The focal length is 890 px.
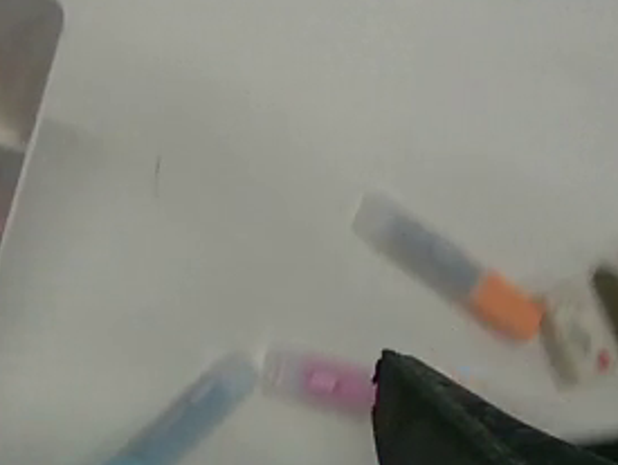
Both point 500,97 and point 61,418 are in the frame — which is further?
point 500,97

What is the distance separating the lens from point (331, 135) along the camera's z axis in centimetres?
48.1

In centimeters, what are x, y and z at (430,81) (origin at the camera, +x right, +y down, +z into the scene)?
(6.6, -8.5, 51.9)

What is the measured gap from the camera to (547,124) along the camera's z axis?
1.816 feet

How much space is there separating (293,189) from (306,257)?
1.40 inches

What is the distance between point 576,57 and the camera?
0.575 metres

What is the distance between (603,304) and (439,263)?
0.121m

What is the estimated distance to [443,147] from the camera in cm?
51.4

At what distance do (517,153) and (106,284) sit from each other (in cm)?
26.0

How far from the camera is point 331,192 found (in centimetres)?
47.4

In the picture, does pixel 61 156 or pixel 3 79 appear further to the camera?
pixel 61 156

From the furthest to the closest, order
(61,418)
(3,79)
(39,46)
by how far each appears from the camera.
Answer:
(61,418), (3,79), (39,46)

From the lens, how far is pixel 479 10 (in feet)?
1.793

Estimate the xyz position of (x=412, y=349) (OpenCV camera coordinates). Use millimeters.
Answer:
(53, 62, 479)

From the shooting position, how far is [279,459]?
1.417ft

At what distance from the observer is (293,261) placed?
45.6 centimetres

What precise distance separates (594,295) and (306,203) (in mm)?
191

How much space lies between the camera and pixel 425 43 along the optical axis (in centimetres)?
52.3

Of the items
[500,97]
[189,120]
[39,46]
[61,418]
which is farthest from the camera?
[500,97]

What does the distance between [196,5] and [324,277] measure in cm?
15.5

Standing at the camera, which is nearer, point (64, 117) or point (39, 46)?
point (39, 46)

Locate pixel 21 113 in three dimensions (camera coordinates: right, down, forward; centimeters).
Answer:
(-10.6, -4.4, 31.6)

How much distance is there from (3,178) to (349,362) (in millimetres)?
218
